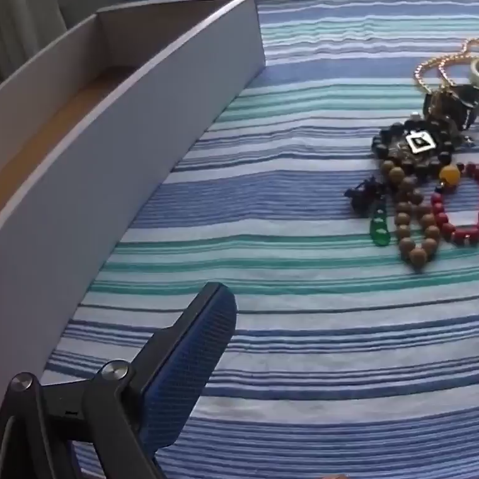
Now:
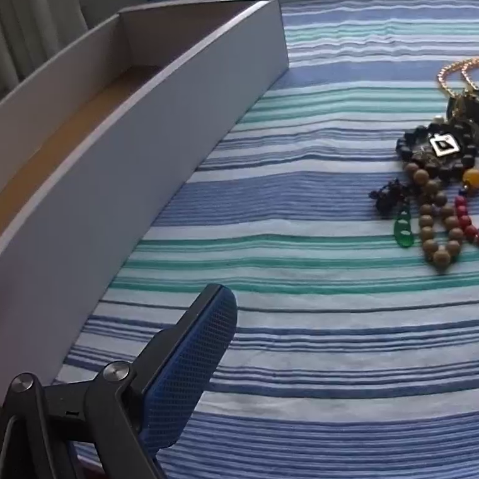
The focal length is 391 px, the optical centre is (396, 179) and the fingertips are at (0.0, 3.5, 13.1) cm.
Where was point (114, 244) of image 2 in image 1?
[93, 247]
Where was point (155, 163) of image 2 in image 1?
[132, 163]
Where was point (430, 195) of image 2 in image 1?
[407, 192]
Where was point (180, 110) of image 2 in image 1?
[156, 110]
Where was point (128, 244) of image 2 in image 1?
[106, 246]
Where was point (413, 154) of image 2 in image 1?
[389, 151]
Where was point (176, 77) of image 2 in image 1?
[153, 75]
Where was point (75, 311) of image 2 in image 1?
[56, 315]
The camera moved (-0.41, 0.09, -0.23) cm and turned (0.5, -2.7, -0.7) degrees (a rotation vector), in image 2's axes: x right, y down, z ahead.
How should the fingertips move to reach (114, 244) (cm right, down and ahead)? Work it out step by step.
In image 1: (93, 247)
Lens distortion: too large to triangulate
Depth by eye ~ 24.4 cm
Right of the camera ~ -22.1 cm
Down from the camera ~ 5.1 cm
Offset = (right, down, depth) - fingertips = (-22.1, 5.1, 24.4) - (0.0, 3.5, 13.1) = (-22.1, 1.6, 11.3) cm
If I closed now, would that point be between the fingertips? no
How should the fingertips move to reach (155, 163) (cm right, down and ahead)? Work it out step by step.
In image 1: (132, 163)
Lens distortion: too large to triangulate
Depth by eye ~ 28.0 cm
Right of the camera ~ -20.0 cm
Down from the camera ~ -1.3 cm
Offset = (right, down, depth) - fingertips = (-20.0, -1.3, 28.0) - (0.0, 3.5, 13.1) = (-20.0, -4.8, 14.9) cm
If I closed now, would that point be between the fingertips? no
